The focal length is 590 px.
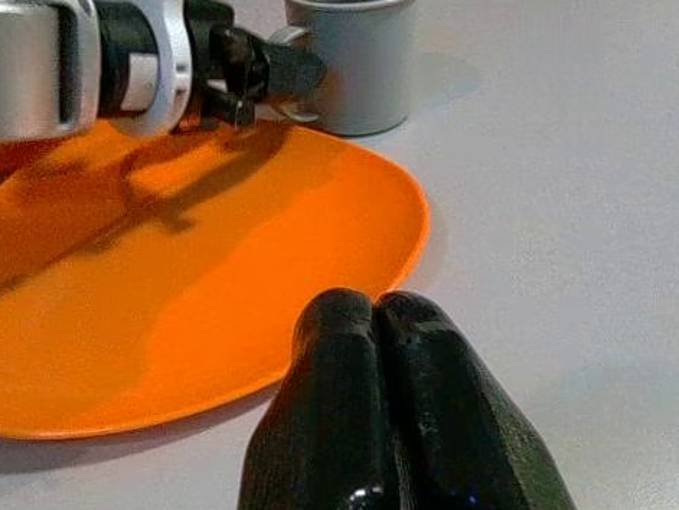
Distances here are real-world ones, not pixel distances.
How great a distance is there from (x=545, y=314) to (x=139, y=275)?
17.9cm

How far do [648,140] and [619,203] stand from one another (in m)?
0.069

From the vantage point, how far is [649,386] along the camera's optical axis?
0.700ft

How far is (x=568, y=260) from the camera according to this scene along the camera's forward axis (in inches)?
10.46

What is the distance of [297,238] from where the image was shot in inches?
11.05

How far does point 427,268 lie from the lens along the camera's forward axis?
0.868ft

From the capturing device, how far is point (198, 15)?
249 mm

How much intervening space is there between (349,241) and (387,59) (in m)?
0.121

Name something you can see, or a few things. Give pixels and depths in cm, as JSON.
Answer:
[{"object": "orange plate", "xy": [167, 288], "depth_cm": 26.1}]

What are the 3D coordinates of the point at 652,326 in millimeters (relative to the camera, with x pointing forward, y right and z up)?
(234, 124, -28)

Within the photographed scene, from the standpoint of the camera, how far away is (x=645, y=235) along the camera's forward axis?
276 millimetres

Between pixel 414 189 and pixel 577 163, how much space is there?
0.102 metres

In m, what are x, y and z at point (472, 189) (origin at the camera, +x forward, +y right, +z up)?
(0.311, 0.069, 0.034)

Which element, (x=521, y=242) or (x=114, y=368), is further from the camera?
(x=521, y=242)

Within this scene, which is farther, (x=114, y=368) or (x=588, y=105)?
(x=588, y=105)

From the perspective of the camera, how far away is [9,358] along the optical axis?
229 mm

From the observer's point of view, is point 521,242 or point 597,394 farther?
point 521,242

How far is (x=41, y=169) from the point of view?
12.75 inches
